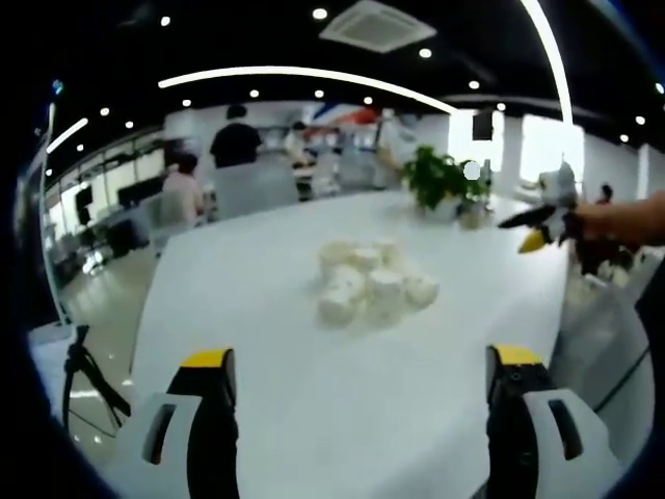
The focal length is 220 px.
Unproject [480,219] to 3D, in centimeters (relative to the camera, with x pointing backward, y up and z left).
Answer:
(-78.5, 14.4, -50.6)

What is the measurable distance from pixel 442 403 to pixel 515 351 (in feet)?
0.64

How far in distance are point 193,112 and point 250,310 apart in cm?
511.2

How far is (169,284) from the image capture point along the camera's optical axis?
430 mm

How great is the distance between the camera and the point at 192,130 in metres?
3.11

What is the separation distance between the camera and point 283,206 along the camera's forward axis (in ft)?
3.64

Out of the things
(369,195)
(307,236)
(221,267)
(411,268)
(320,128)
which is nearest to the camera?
(411,268)

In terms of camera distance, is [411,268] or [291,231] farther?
[291,231]

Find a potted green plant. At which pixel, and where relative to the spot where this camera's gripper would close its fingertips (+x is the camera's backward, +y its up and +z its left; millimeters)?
[442, 182], offset (-614, 318, -321)

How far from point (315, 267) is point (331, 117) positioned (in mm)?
5309

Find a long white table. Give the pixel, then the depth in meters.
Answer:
(260, 343), 0.307 meters

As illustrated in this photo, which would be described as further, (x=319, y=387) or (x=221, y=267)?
(x=221, y=267)

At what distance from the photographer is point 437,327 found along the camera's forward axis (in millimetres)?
341

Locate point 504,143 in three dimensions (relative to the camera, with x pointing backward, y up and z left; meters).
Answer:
(-3.793, 2.588, -3.464)

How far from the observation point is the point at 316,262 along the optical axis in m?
0.55

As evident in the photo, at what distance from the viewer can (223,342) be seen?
29.8 cm

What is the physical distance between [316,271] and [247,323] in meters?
0.21

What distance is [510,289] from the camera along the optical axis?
1.396 ft

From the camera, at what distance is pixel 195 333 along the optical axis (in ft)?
1.00
